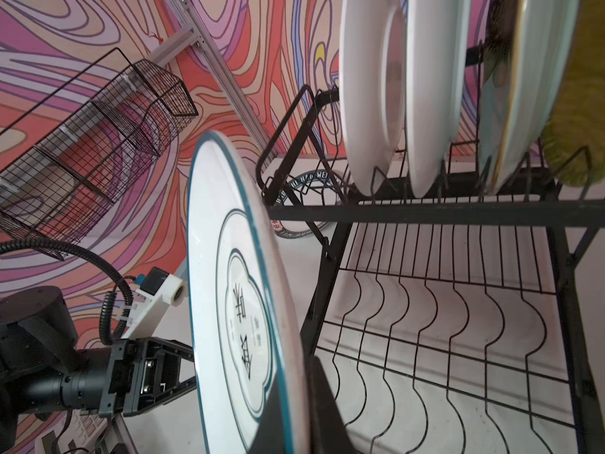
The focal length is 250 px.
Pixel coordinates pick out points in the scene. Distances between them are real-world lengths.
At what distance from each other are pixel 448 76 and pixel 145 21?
704 mm

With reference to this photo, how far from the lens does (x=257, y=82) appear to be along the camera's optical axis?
2.264 ft

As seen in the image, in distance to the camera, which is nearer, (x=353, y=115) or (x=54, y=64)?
(x=353, y=115)

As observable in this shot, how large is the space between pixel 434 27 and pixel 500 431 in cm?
34.0

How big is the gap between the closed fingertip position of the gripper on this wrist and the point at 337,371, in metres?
0.29

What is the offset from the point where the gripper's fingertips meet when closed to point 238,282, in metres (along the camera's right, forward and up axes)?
(-0.035, 0.056, 0.019)

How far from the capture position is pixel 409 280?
38.1 centimetres

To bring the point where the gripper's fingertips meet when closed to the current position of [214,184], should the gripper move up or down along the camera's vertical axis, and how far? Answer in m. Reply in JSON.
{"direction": "up", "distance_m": 0.074}

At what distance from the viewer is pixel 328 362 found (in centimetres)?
36.3

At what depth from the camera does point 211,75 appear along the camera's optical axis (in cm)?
69.6

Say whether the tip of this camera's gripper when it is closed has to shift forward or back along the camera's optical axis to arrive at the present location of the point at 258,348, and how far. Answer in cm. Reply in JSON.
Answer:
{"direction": "forward", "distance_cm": 4.4}

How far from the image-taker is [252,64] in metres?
0.65

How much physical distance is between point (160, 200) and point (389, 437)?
658 millimetres

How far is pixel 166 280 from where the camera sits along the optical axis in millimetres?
318

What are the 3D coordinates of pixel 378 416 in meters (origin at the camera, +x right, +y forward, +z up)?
(0.091, 0.308, -0.213)

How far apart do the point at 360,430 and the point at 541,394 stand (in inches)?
7.53

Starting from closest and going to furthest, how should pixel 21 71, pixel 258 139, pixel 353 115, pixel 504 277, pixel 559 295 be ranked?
pixel 353 115 → pixel 559 295 → pixel 504 277 → pixel 21 71 → pixel 258 139

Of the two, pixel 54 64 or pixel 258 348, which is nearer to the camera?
pixel 258 348

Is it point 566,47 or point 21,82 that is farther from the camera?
point 21,82

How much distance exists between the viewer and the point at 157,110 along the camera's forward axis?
59.0 cm

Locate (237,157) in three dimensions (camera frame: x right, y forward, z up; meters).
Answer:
(-0.023, 0.089, 0.023)

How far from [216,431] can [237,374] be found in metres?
0.05

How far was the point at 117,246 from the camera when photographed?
59.8 centimetres

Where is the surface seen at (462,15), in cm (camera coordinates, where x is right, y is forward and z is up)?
(8.5, 13.8, 10.6)

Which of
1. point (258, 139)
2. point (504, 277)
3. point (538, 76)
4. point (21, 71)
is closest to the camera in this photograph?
point (538, 76)

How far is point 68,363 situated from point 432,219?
1.211ft

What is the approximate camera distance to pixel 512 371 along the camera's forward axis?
28.0 cm
